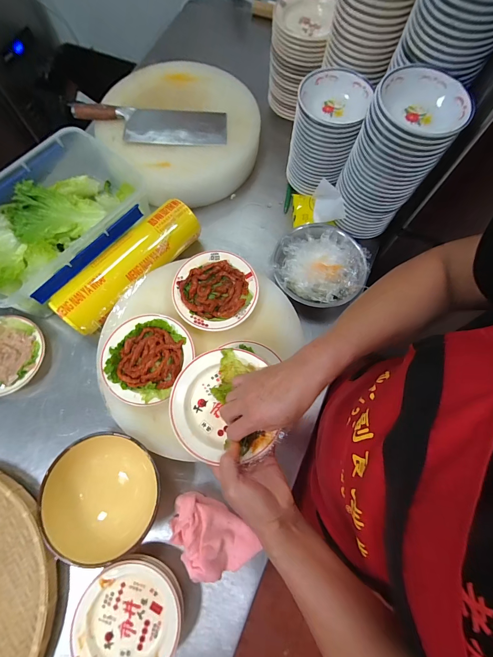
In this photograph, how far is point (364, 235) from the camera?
2.177ft

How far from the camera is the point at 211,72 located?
79.8 centimetres

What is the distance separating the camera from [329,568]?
12.40 inches

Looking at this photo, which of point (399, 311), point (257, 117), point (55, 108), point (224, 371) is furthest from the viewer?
point (55, 108)

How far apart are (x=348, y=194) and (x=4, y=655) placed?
960 millimetres

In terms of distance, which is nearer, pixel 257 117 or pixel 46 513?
pixel 46 513

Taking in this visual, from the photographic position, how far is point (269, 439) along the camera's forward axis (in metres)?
0.40

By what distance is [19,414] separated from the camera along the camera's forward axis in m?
0.58

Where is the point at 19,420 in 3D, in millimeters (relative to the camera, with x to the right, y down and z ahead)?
(-430, 175, 578)

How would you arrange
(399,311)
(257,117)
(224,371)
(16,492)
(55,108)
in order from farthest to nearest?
1. (55,108)
2. (257,117)
3. (16,492)
4. (224,371)
5. (399,311)

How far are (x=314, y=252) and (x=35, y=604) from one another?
30.57 inches

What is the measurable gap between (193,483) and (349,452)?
0.32m

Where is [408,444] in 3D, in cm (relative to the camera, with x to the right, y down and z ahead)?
(13.5, 9.7, 25.5)

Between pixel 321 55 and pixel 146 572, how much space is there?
1.08 m

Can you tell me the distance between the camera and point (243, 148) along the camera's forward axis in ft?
2.42

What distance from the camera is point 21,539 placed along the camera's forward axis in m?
0.51

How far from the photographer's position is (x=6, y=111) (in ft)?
3.82

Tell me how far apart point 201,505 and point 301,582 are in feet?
0.74

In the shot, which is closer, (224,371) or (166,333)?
(224,371)

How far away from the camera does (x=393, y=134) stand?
481 mm

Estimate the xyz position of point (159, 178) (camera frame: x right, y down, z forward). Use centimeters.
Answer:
(-19.4, -33.4, 68.1)

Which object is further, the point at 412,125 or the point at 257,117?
the point at 257,117

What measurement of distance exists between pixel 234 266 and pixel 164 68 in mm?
620
